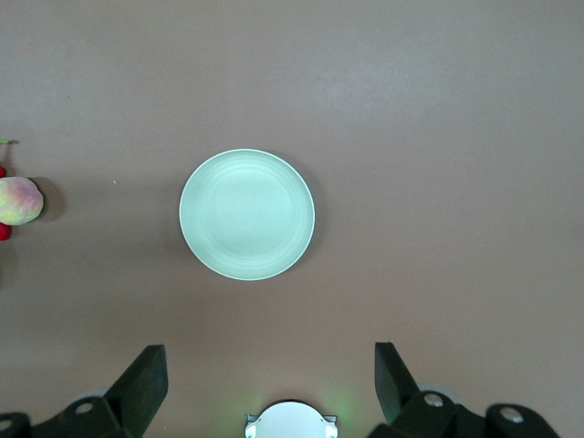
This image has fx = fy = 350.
1. Work out how far the point at <357, 259> is from the camera's viewpoint. Measure in cm. Round it.
63 centimeters
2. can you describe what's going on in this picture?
a round pale green plate sits on a plain grey-brown surface. at the left edge there's a pinkish-yellow round item with some small red things next to it, partly cut off. two black gripper fingers and a white rounded part show along the bottom.
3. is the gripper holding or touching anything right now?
no, nothing
4. Quick check: how far is the point at <100, 237> from the green plate at <247, 214>, in cm? Round it.
27 centimeters
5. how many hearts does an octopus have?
an octopus has three hearts.
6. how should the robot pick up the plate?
grip it gently by the rim and keep it level as it lifts.
7. which one closer to camera, the point at <189, 330> or the peach at <18, 202>?
The peach at <18, 202>
8. What's the camera's distance to the green plate at <247, 214>, in cm? Round it.
60 centimeters
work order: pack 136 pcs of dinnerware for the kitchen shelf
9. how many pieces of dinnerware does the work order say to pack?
it says to pack 136 pcs.
